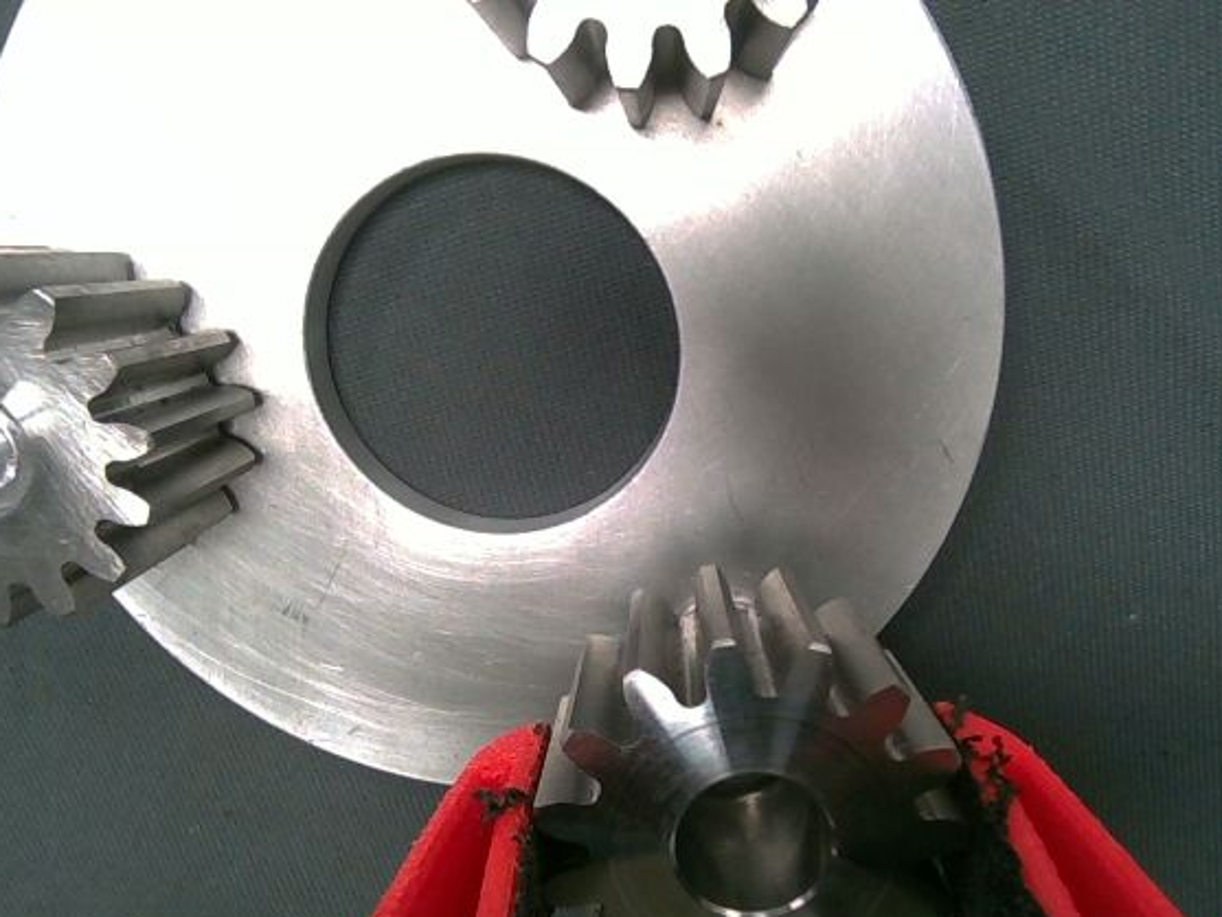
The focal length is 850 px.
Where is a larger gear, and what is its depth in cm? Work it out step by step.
Location: (749, 823)
Edge pixels: (566, 700), (893, 885)
Size in pixels = √((893 − 566)² + (885 − 700)²) = 376 px
Actual size ≈ 3.6 cm
Distance from the camera = focal length × actual size ÷ size in pixels = 850 × 3.6 ÷ 376 = 8.1 cm
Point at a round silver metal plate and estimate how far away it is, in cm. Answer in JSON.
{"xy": [832, 286], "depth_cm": 11.4}
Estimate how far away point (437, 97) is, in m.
0.106
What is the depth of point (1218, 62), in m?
0.114
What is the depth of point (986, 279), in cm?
11.4
